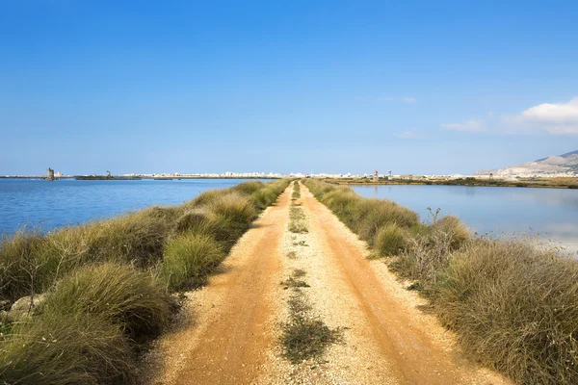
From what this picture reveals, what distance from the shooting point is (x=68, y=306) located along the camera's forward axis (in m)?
4.34

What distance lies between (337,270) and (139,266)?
4702 millimetres

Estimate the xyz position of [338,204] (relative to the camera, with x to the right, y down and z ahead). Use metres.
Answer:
(3.37, 0.82, 23.23)

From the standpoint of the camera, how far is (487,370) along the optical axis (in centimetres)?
407

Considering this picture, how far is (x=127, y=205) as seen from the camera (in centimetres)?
2947

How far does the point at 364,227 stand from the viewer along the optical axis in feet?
42.7

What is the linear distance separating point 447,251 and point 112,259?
7093mm

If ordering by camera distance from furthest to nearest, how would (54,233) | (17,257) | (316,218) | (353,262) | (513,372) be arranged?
1. (316,218)
2. (353,262)
3. (54,233)
4. (17,257)
5. (513,372)

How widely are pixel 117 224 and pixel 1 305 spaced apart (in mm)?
3750

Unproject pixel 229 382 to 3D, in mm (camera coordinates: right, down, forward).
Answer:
(-668, 2146, 3854)

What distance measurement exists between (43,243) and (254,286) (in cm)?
435

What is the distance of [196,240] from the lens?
8.82m

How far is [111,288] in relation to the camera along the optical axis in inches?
188

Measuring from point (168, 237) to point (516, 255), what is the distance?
805 centimetres

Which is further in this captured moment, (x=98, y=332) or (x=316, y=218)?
(x=316, y=218)

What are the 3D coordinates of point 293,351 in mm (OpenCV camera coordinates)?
(57, 2083, 4465)

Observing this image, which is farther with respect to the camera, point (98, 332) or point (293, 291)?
point (293, 291)

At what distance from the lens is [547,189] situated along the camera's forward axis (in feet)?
207

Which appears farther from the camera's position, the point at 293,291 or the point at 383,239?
the point at 383,239

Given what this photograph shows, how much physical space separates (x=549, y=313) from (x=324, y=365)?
8.87 ft

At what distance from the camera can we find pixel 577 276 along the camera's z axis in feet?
14.7

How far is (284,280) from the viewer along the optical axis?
304 inches

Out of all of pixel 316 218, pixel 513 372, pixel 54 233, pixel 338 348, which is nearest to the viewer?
pixel 513 372
